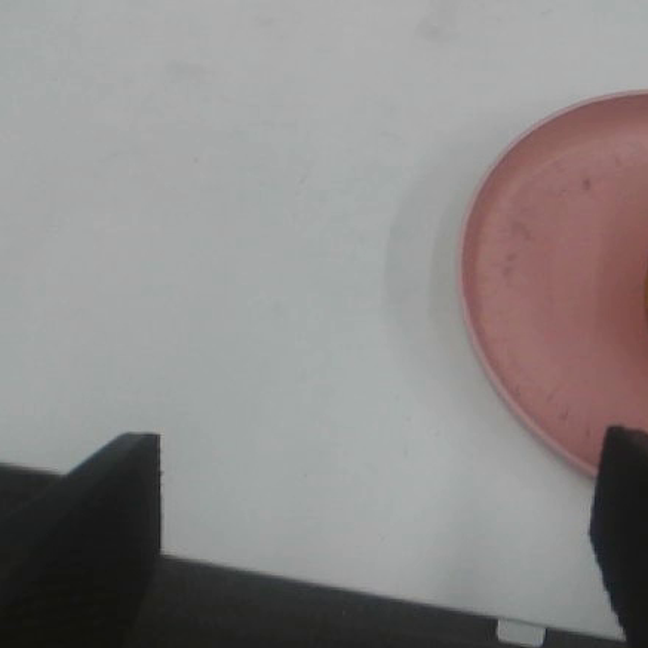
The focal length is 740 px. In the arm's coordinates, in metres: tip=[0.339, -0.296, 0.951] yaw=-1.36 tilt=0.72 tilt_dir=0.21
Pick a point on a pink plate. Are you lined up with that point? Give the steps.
Pink plate: at (573, 291)
Spot straight below the gripper: (366, 534)
Error right in the picture ≈ 0.099 m
Error up in the picture ≈ 0.109 m
Picture right, in the arm's axes = (cos(yaw), sin(yaw)) = (cos(-1.36), sin(-1.36)) = (0.209, -0.978)
Picture up, in the arm's axes = (-sin(yaw), cos(yaw)) = (0.978, 0.209)
Move = error right × picture right + error up × picture up = 0.099 × (0.209, -0.978) + 0.109 × (0.978, 0.209) = (0.127, -0.074) m
Target = tip + move = (0.339, -0.296) + (0.127, -0.074) = (0.466, -0.370) m
Distance to move = √(0.127² + (-0.074)²) = 0.147 m
Lined up (within 0.02 m)? 0.147 ≥ 0.02, so no
